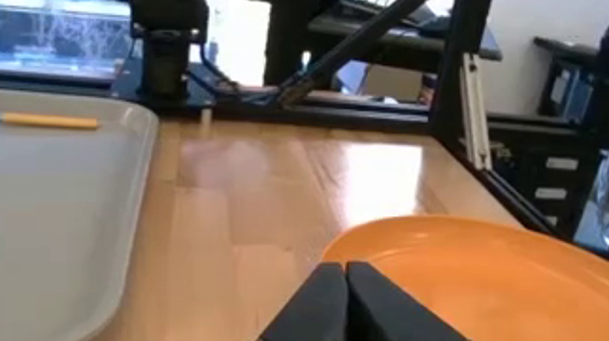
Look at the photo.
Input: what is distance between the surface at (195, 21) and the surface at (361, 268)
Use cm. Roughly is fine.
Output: Somewhere around 63 centimeters.
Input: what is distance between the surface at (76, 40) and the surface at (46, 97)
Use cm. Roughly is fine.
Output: Somewhere around 240 centimeters.
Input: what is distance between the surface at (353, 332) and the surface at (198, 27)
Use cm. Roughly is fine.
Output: Somewhere around 65 centimeters.
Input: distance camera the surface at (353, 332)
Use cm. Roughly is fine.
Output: I'd say 9 centimeters.
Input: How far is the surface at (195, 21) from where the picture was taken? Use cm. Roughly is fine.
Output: Roughly 69 centimeters from the viewpoint.
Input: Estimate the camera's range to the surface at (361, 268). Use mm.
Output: 102 millimeters or so.
